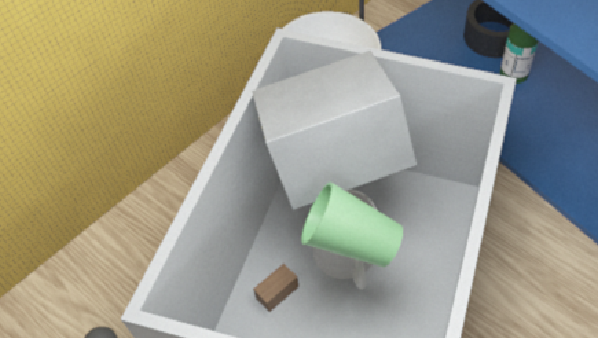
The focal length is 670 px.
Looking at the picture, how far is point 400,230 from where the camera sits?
71.0 centimetres

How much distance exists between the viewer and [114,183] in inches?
47.75

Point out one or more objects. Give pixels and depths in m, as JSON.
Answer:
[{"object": "cup", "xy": [351, 228], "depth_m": 0.685}, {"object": "bottle", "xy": [518, 54], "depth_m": 0.988}]

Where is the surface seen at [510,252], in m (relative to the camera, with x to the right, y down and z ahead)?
(0.285, 0.113, 0.880)

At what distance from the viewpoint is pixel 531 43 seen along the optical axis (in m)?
0.968

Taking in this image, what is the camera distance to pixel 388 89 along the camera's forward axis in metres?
0.703

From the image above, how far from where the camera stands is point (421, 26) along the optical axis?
113.0cm

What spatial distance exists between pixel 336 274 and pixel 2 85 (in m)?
0.504

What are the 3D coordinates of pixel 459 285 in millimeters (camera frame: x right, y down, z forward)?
(152, 110, 623)

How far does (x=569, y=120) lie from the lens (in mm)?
988

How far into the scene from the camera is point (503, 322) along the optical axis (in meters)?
0.824

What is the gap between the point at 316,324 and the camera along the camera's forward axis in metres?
0.843
